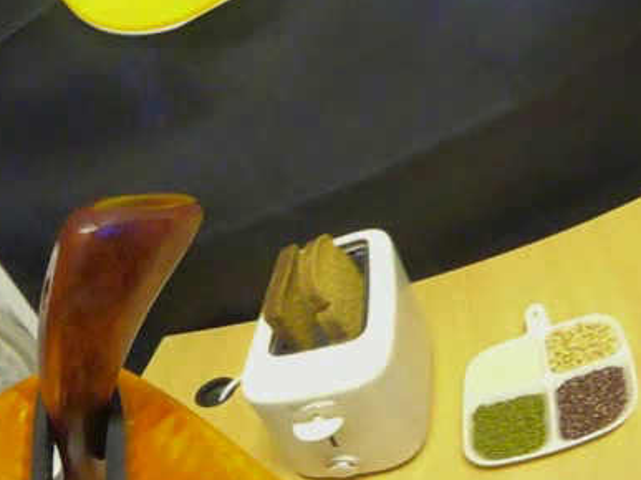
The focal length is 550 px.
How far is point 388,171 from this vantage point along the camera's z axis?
2.199 ft

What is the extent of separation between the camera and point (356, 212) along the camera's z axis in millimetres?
705

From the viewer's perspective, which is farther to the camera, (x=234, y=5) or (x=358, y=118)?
(x=358, y=118)

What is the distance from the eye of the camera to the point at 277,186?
68.7cm

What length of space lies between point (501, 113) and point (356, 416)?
0.425 m

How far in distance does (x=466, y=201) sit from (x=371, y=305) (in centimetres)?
30.2

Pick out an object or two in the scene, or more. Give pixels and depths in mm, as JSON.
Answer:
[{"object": "white toaster", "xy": [340, 381], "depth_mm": 395}, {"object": "wooden spoon", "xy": [103, 290], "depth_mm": 91}]

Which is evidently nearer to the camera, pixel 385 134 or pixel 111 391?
pixel 111 391

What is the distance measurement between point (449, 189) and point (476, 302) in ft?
0.532

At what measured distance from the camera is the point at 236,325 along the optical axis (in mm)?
801

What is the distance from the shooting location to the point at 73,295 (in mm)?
90

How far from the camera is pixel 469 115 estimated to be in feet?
2.057

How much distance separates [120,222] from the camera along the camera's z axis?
88mm

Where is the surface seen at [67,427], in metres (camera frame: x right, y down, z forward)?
(-0.052, 0.051, 0.107)

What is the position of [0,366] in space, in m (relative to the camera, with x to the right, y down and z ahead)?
(-0.211, 0.111, 0.319)

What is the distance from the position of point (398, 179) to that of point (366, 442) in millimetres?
368

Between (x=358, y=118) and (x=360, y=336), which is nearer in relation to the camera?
(x=360, y=336)

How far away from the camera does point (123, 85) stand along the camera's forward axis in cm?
61.1
